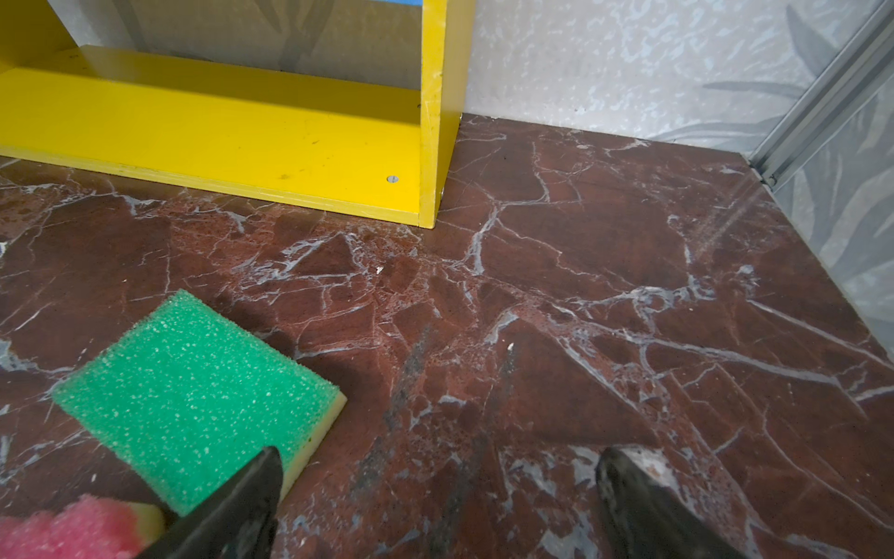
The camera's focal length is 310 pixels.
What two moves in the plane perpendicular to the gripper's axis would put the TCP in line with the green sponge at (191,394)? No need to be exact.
5 in to the left; 1 in down
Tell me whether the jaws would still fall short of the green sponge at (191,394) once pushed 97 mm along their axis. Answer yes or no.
No
